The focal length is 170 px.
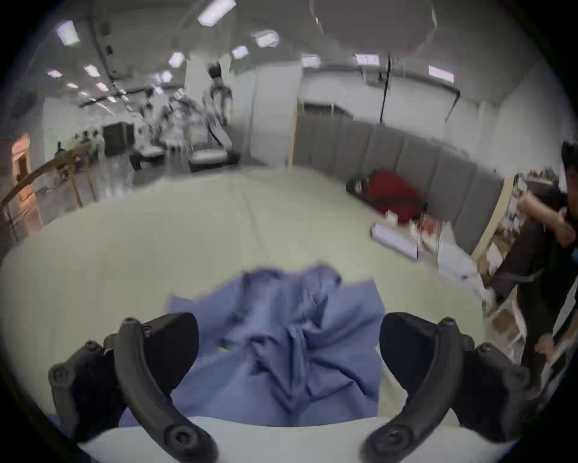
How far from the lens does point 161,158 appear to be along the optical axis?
2385mm

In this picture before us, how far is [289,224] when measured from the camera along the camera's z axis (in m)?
0.461

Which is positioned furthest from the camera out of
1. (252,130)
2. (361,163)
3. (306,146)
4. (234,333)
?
(252,130)

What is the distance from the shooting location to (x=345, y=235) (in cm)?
45.8

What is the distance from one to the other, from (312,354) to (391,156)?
780mm

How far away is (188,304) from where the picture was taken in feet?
0.703

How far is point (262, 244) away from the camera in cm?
37.0

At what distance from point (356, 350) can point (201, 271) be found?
0.280 m

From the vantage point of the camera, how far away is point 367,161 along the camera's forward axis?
28.18 inches

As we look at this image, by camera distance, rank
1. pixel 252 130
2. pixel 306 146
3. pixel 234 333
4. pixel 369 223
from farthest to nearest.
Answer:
pixel 252 130 > pixel 306 146 > pixel 369 223 > pixel 234 333

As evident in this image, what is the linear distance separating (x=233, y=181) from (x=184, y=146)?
2.371 metres

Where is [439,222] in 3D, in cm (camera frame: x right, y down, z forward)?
(62.5, -4.0, 53.1)

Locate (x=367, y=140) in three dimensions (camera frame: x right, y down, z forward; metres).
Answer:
(0.371, -0.431, 0.679)

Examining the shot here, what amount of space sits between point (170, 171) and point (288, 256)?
10.103 ft

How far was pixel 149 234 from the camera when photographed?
0.327 metres

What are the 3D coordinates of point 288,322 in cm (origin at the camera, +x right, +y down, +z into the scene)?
(-0.1, 12.0, 20.7)

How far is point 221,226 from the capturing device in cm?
40.4

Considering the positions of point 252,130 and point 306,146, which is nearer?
point 306,146

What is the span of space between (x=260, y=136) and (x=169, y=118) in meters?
1.799

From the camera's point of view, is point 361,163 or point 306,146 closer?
point 361,163

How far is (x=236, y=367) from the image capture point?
0.153 m
